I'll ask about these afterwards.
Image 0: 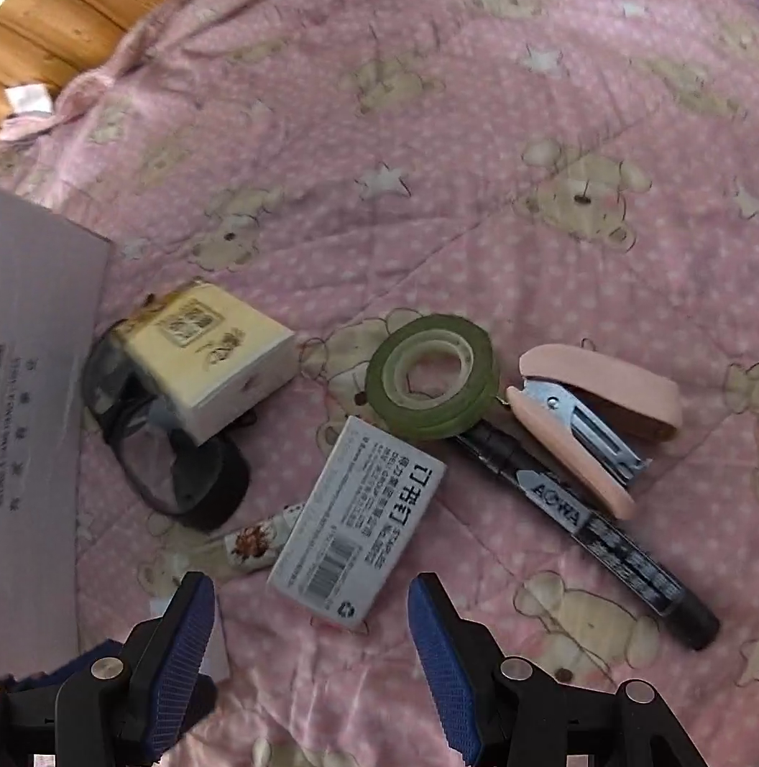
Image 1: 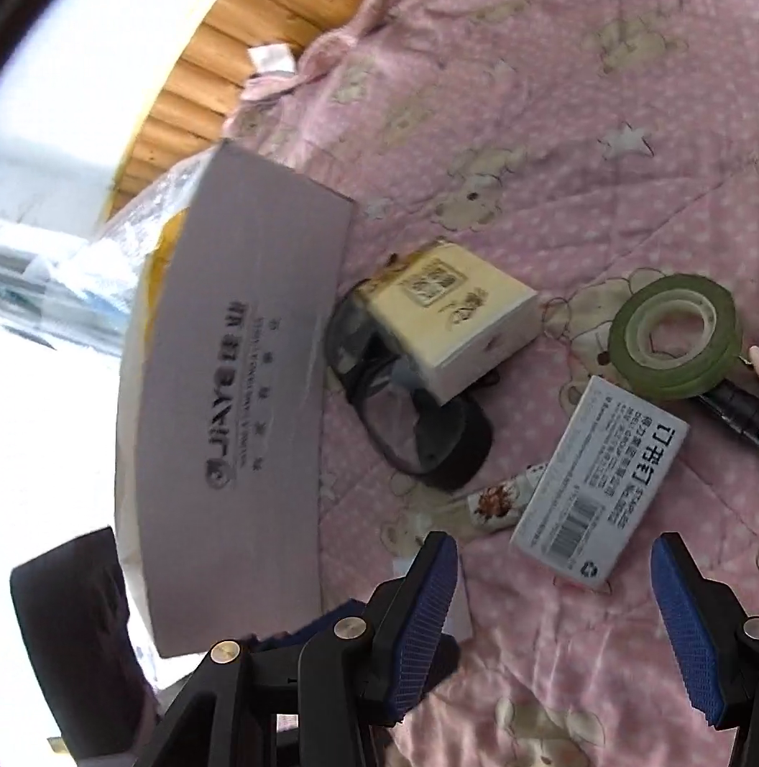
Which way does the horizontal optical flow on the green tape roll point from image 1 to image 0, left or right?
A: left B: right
A
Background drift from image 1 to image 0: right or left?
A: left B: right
A
